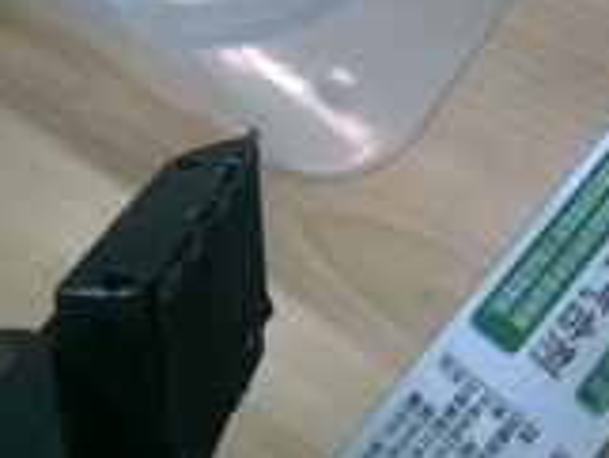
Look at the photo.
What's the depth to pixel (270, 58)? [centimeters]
24.0 centimeters.
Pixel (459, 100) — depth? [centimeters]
22.4 centimeters.
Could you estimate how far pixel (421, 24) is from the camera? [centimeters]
23.2 centimeters.
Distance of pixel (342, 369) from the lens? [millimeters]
213 millimeters.
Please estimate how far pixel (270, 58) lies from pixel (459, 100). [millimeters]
57 millimeters.
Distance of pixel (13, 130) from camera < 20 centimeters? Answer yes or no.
No.
